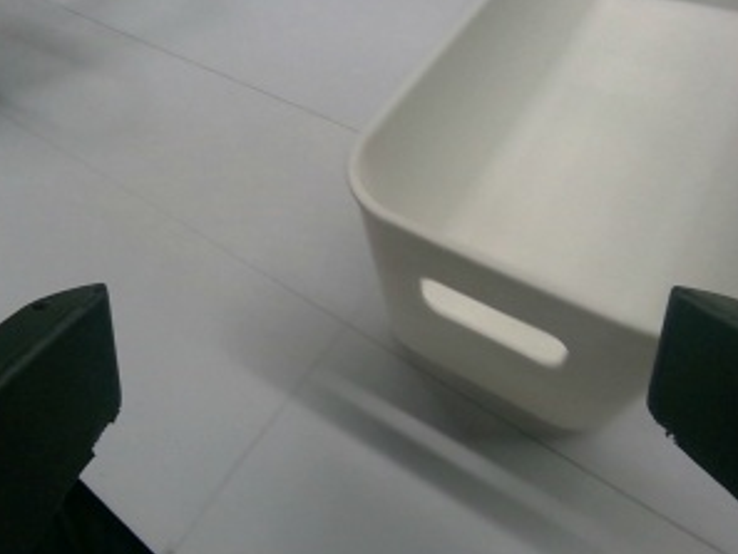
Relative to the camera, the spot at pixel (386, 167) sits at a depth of 16.2 cm.
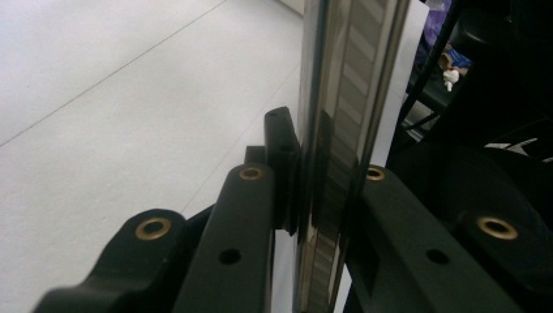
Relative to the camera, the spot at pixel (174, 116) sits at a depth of 18.6 cm.
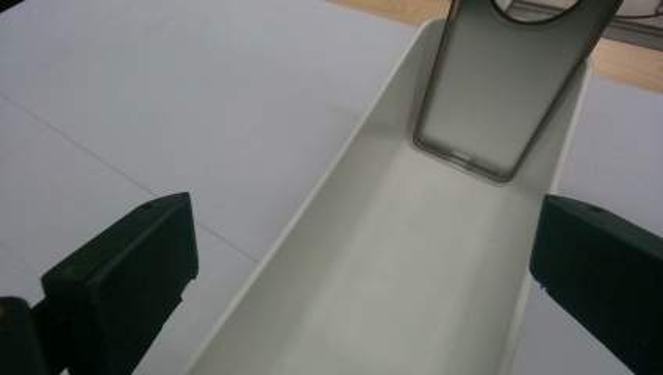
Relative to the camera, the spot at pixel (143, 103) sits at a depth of 33.6 cm.
